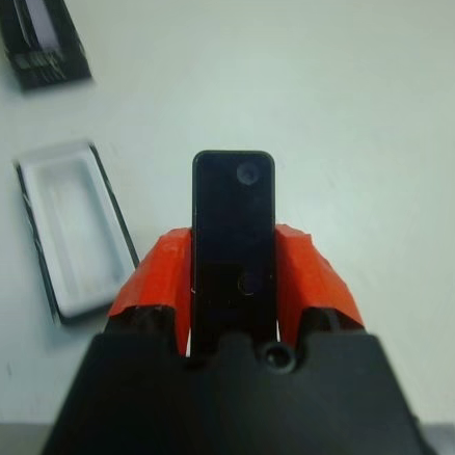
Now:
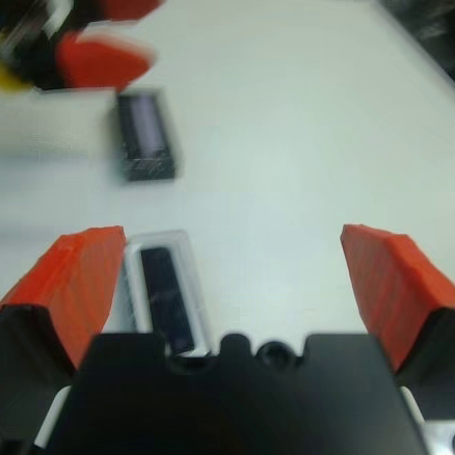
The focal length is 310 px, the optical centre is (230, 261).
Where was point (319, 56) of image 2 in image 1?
out of view
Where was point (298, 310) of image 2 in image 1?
hidden
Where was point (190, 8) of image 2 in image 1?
out of view
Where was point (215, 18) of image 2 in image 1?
out of view
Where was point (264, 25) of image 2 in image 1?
out of view
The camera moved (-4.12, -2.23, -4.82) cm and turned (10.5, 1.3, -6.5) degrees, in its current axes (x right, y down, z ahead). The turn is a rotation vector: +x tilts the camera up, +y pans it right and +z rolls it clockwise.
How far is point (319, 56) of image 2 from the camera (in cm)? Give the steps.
In image 1: out of view, so can't triangulate
Estimated depth ≈ 52.2 cm
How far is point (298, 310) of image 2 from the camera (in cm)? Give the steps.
In image 1: hidden, so can't triangulate
Estimated depth ≈ 26.4 cm
